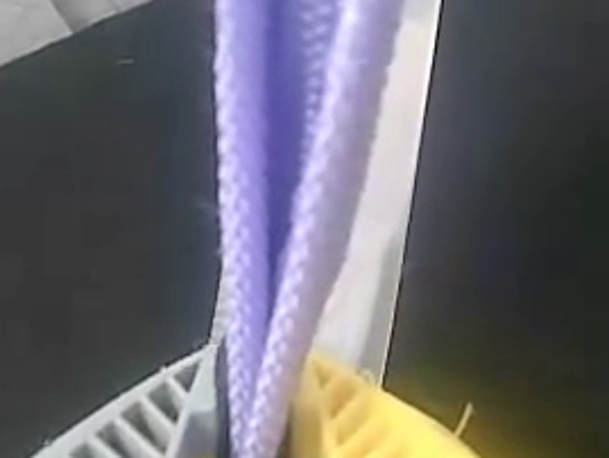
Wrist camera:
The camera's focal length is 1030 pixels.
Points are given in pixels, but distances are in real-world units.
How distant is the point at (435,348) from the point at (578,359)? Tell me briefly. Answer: Around 4 centimetres, point to point.
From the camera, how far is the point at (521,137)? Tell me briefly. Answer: 36 centimetres or so.
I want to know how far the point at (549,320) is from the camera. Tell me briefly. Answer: Around 30 centimetres.
